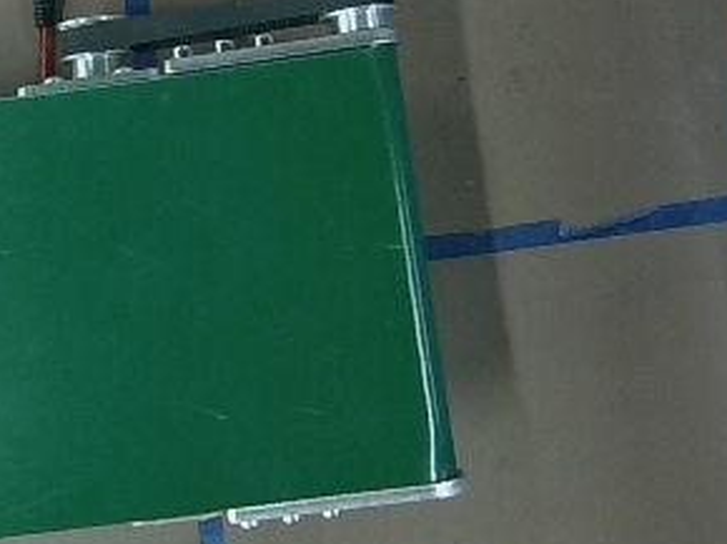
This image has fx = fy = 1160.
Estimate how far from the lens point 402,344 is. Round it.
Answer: 40 cm.
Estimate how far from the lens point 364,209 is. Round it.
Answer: 40 cm.
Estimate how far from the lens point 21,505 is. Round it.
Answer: 39 cm.
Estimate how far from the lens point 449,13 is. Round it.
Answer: 46 cm.
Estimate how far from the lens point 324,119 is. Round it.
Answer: 39 cm.
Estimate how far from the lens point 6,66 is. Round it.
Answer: 44 cm.
